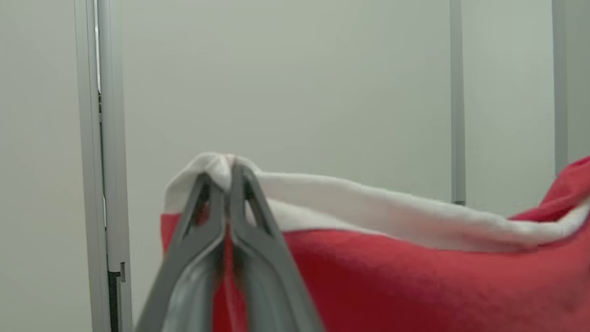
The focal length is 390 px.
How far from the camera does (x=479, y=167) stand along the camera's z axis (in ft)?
4.071

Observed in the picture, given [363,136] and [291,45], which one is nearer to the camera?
[291,45]

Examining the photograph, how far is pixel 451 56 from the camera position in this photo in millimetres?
1159

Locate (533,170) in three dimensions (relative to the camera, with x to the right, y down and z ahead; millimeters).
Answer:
(796, 13, 1428)

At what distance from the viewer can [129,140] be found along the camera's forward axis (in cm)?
62.7

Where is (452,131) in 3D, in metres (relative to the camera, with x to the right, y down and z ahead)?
(0.449, -0.101, 1.193)

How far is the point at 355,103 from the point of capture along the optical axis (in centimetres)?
95.8

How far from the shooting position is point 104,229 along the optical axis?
2.011 ft

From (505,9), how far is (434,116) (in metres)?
0.437

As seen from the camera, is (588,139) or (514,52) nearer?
(588,139)

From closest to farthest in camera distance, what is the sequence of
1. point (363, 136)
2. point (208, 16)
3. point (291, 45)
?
1. point (208, 16)
2. point (291, 45)
3. point (363, 136)

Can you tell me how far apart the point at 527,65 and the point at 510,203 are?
0.451m

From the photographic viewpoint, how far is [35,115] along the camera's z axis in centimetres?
53.3

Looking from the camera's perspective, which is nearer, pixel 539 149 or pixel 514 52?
pixel 514 52

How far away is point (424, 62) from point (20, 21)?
96.0cm

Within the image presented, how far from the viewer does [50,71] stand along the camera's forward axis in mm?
543

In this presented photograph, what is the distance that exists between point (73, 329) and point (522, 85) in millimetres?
1419

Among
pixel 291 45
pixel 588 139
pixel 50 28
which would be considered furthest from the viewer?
pixel 588 139

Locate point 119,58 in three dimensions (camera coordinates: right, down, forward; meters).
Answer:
(-0.292, -0.181, 0.608)

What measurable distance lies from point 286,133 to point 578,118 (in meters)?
0.791

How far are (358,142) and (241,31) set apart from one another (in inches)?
15.74

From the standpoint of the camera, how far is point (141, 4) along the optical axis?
0.623 m

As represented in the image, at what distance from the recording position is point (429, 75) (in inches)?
44.18
